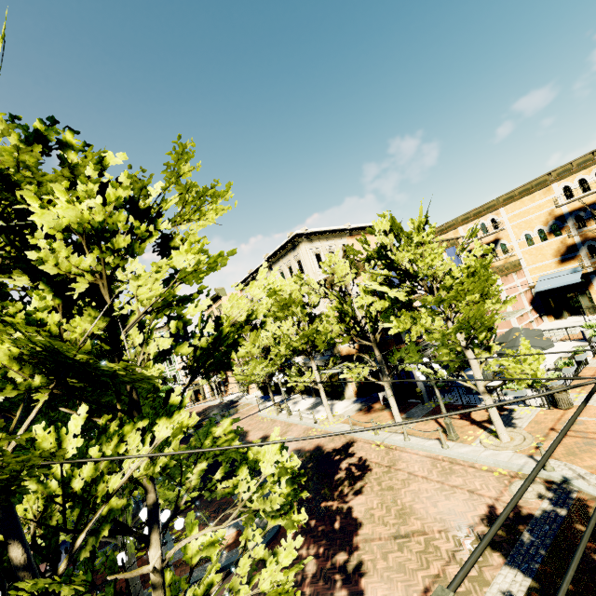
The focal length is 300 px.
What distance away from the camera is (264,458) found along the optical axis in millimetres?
5219

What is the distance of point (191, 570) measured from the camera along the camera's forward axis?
196 inches

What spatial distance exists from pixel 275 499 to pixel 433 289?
1029 centimetres

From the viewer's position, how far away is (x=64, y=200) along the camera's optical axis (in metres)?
3.07

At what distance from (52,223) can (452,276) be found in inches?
511

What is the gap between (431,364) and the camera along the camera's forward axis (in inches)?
522

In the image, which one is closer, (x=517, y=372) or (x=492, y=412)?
(x=517, y=372)

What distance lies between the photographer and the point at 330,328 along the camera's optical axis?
15992mm

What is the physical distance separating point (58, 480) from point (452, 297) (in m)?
11.4

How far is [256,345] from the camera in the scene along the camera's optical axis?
2634 centimetres

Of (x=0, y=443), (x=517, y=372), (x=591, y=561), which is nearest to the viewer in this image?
(x=0, y=443)

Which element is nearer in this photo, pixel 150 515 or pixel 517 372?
pixel 150 515

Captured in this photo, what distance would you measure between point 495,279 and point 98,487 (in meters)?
13.6

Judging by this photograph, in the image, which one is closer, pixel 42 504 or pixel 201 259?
pixel 201 259

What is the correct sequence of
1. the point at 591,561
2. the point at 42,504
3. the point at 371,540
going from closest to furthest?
the point at 42,504 < the point at 591,561 < the point at 371,540

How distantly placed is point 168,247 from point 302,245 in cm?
1965

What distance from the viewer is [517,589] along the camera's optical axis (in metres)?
6.50

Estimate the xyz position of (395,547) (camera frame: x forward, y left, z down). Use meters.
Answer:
(8.60, -2.81, 7.19)

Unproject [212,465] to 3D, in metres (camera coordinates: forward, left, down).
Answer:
(19.52, 5.58, 10.95)

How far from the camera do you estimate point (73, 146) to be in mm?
4203

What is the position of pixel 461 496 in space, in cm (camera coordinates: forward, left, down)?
(974, -534, 650)

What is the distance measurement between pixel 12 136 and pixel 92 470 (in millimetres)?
4664

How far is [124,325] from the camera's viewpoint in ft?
80.3
